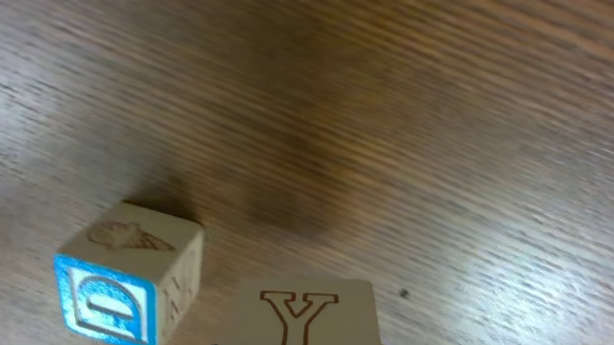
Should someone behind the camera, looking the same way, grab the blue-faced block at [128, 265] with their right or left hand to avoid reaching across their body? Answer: left
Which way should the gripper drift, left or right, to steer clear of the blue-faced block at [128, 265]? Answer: right
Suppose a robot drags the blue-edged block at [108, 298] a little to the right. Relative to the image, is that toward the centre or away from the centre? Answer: toward the centre
